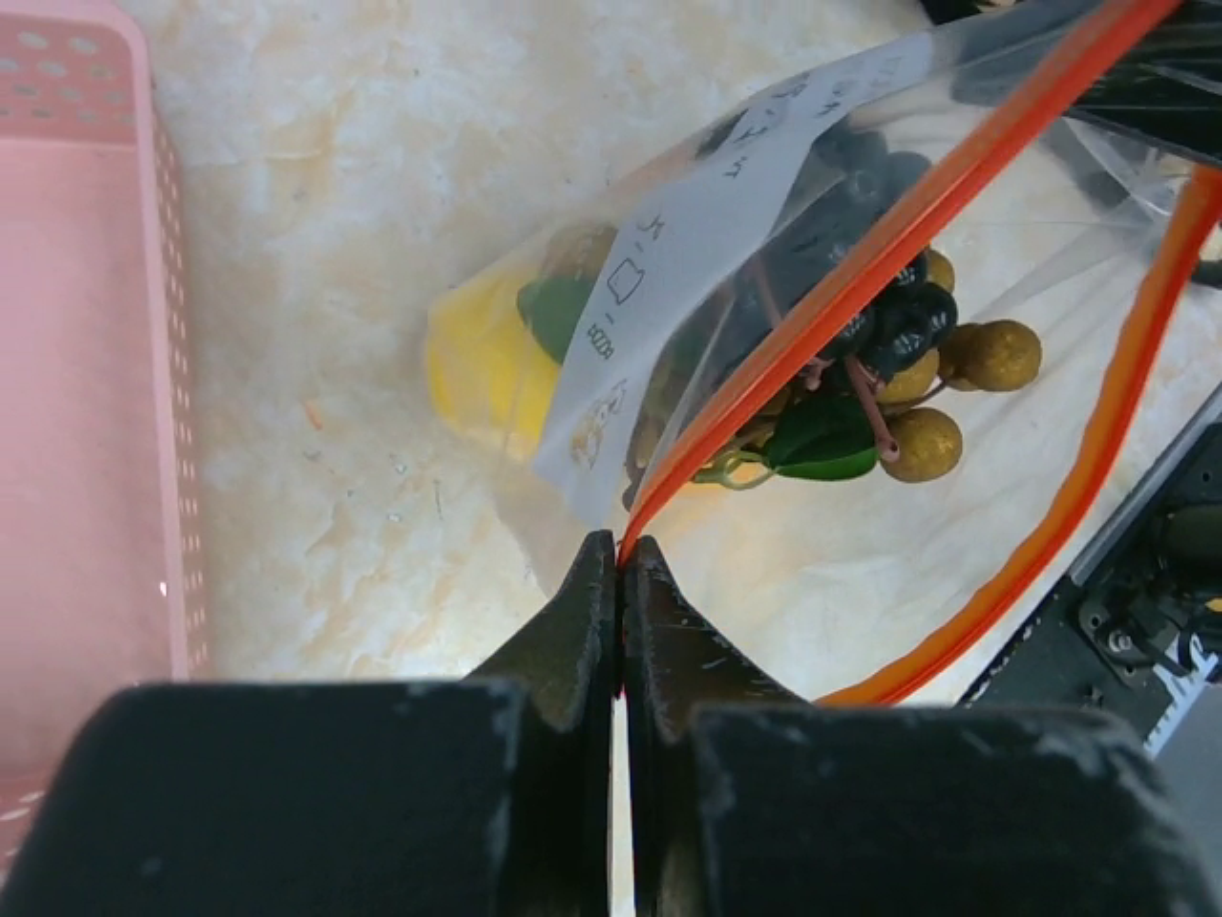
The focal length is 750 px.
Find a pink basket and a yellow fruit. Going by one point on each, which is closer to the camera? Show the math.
Pink basket: at (100, 514), depth ≈ 31.2 cm
Yellow fruit: at (927, 434), depth ≈ 21.3 cm
Depths: 21.3 < 31.2
Closer to the camera: yellow fruit
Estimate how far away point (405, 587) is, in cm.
35.0
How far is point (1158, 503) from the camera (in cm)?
49.1
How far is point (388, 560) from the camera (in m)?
0.349
